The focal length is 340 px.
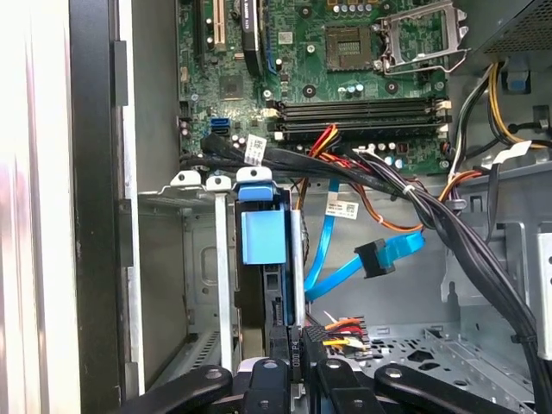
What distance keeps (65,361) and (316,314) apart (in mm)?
248

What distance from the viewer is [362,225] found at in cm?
32.4

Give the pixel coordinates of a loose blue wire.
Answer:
(379, 256)

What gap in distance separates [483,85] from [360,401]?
31.1cm

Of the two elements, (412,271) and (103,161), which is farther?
(412,271)

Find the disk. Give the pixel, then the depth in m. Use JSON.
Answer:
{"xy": [263, 237], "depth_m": 0.169}

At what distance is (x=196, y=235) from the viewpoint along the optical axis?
0.324 metres

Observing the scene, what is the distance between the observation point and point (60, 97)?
0.335 m

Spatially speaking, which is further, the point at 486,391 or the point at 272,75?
the point at 272,75

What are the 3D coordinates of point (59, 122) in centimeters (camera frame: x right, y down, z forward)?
(-21.1, -8.8, 33.5)

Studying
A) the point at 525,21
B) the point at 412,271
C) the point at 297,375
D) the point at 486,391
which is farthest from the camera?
the point at 412,271

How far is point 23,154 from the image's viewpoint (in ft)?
1.098

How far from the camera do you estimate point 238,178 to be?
0.554ft

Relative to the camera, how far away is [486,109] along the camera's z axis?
1.026ft

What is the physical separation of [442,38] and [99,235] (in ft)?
1.061

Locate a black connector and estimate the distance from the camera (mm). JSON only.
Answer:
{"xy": [296, 344], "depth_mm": 151}

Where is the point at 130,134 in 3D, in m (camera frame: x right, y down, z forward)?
(-0.068, -0.036, 0.162)

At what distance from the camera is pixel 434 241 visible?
319 millimetres

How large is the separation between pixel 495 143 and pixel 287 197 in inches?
9.36

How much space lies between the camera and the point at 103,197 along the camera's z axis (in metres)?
0.154
